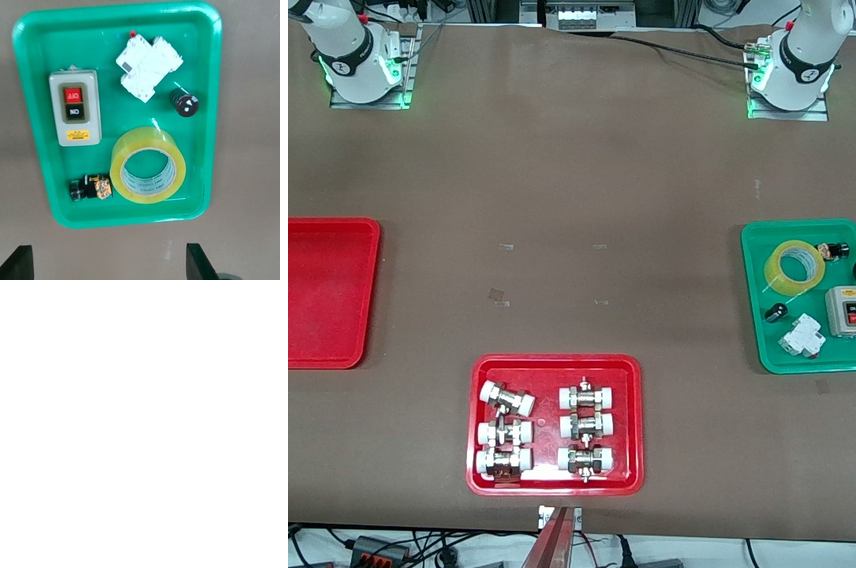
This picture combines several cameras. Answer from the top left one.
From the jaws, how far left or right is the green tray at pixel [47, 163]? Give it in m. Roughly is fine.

Left by 0.11 m

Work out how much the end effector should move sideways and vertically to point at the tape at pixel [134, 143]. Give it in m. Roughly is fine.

Right by 0.02 m, then up by 0.05 m

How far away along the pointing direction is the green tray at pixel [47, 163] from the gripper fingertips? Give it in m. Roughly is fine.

0.23 m

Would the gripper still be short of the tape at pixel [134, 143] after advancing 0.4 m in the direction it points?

No

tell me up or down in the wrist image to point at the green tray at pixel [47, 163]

Up

